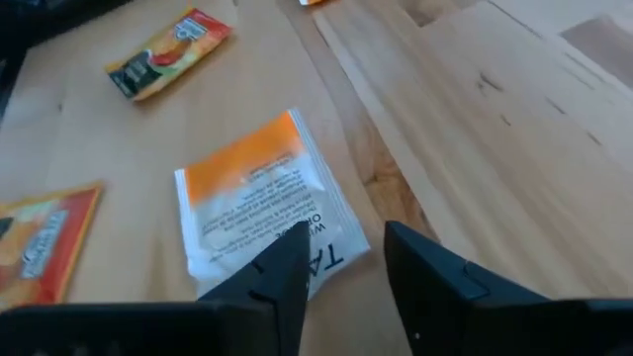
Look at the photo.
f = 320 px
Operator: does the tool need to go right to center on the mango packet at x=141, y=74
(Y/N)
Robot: N.
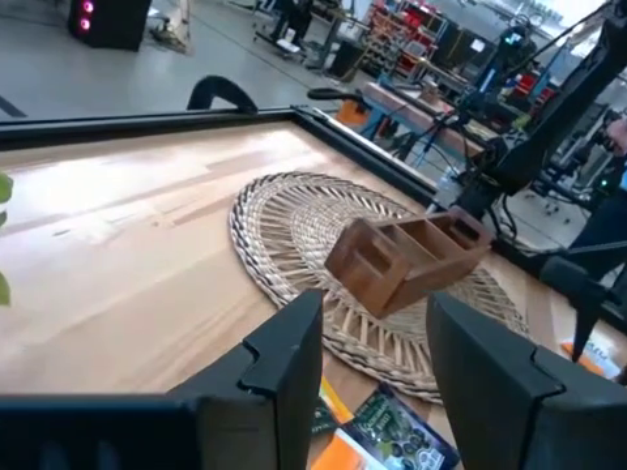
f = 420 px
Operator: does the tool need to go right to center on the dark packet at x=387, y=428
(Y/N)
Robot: Y.
